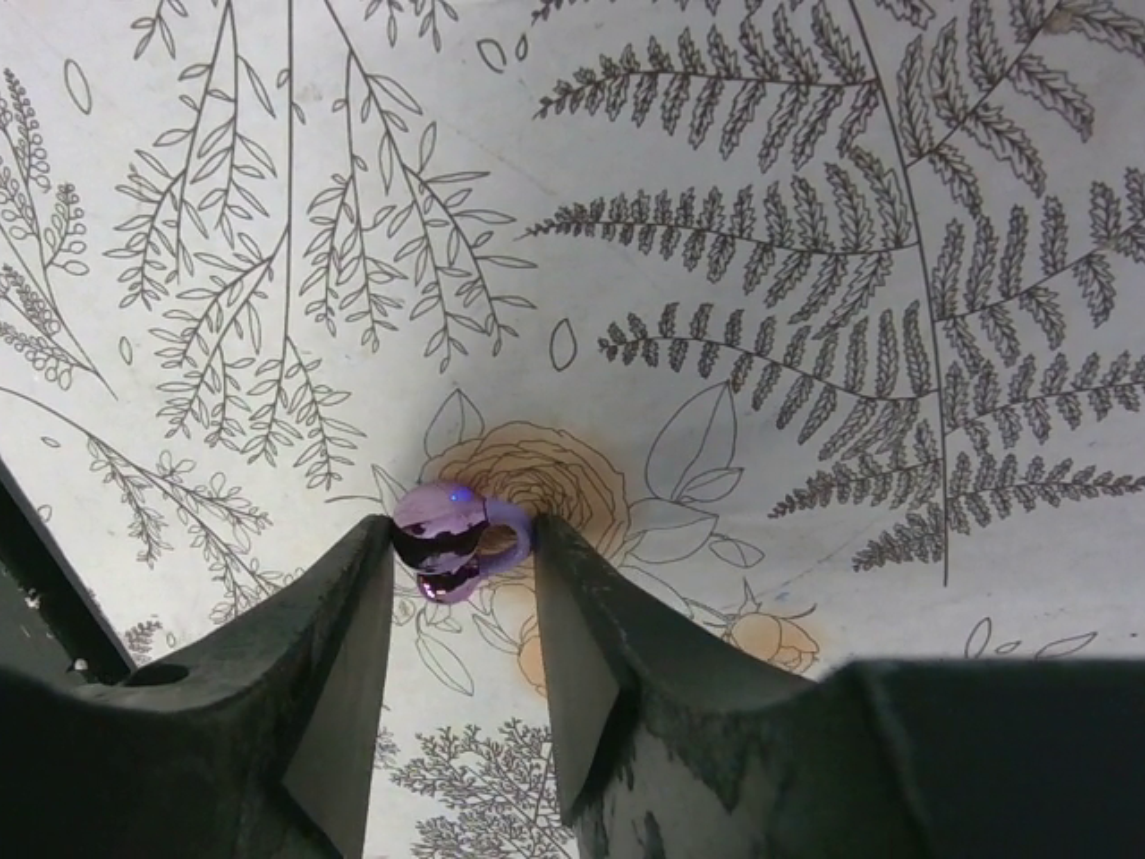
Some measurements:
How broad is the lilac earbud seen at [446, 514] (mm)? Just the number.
22
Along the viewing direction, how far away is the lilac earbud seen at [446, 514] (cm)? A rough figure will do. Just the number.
14
